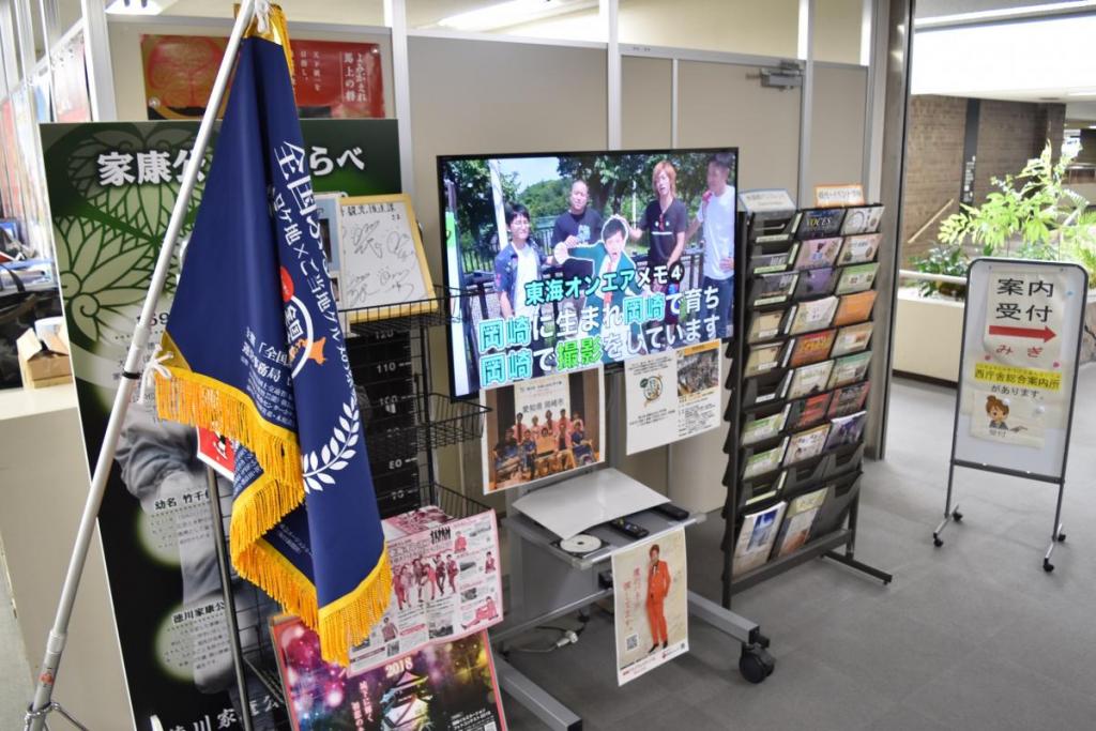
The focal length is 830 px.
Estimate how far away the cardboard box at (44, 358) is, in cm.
245.1
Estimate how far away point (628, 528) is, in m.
2.578
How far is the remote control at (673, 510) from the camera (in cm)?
268.9
